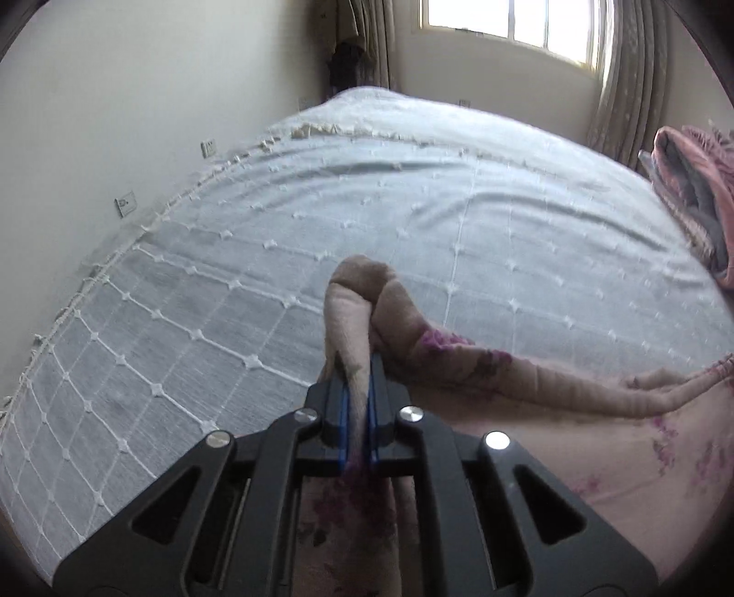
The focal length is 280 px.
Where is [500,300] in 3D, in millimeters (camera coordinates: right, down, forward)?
(149, 10, 267)

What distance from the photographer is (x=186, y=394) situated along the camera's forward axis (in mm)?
197

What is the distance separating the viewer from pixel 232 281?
0.28 m

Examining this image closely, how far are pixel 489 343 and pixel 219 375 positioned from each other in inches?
9.43

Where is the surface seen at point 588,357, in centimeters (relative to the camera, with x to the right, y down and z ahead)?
(23.9, 6.9, 21.2)

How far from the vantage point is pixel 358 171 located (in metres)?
0.46

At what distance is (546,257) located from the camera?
12.31 inches

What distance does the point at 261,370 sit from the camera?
0.713ft

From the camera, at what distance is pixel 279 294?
10.67 inches

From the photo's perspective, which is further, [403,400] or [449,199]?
[449,199]

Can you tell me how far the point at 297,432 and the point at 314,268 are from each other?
0.24 m

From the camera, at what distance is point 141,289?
0.27 m

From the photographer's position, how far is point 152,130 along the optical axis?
749mm

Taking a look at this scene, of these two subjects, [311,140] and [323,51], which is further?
[323,51]

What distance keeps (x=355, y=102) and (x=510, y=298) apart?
93.7 centimetres

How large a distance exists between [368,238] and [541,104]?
6.714ft

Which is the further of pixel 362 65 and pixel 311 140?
pixel 362 65
